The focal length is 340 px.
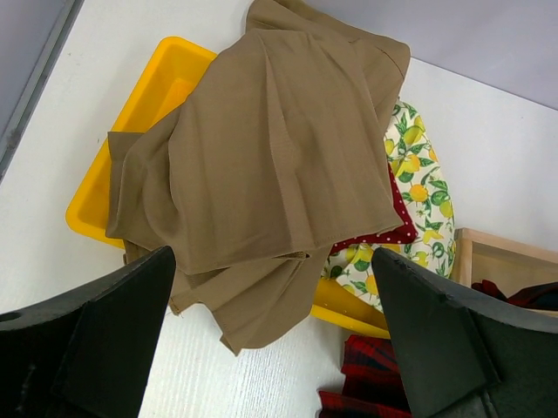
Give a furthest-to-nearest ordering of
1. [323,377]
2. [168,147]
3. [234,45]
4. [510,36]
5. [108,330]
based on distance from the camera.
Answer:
[510,36]
[323,377]
[234,45]
[168,147]
[108,330]

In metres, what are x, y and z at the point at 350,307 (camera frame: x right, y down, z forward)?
(0.086, 0.118, 0.419)

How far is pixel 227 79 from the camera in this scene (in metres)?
0.32

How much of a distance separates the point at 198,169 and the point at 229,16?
12.23 inches

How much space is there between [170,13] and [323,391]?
1.739 feet

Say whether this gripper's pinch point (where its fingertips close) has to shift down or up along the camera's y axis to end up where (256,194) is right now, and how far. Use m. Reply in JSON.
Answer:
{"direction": "up", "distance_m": 0.034}

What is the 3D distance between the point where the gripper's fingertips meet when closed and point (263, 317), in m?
0.19

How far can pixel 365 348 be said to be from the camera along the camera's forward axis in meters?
0.34

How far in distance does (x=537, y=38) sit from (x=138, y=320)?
621mm

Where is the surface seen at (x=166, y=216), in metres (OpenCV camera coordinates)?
(-0.100, 0.004, 0.297)

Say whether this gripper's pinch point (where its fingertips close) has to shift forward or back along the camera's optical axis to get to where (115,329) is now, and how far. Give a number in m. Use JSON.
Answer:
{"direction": "back", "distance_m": 0.055}

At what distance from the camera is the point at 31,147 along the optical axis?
15.10 inches

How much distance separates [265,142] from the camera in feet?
0.98

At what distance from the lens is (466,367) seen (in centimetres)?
7.8

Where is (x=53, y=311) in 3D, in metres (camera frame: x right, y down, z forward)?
(-0.053, 0.023, 0.078)

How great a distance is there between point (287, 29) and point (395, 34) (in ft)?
0.65

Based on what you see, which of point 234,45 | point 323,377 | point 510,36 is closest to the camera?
point 234,45

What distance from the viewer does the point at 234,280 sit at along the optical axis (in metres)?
0.31

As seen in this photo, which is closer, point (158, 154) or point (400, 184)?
point (158, 154)

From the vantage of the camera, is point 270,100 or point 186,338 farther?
point 186,338

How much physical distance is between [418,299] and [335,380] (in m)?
0.34

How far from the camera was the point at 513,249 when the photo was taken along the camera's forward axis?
45.2 centimetres

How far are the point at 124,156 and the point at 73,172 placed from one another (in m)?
0.10

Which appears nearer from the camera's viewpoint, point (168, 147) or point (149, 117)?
point (168, 147)

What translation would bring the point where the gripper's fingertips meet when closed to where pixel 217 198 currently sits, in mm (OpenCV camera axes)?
(-53, -31, 147)

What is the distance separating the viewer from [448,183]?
511 mm

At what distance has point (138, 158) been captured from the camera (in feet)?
1.00
